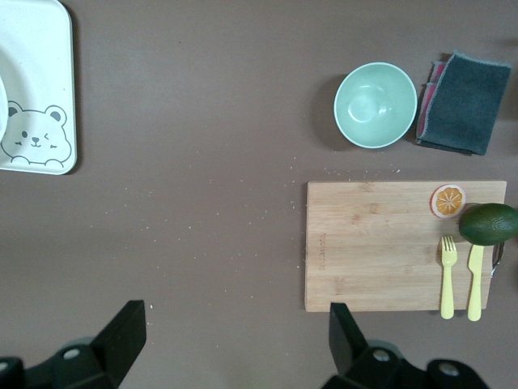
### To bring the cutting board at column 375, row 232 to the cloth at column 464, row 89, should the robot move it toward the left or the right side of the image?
right

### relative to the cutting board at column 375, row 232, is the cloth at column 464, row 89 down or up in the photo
up

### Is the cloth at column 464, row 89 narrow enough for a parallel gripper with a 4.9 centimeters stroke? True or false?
false

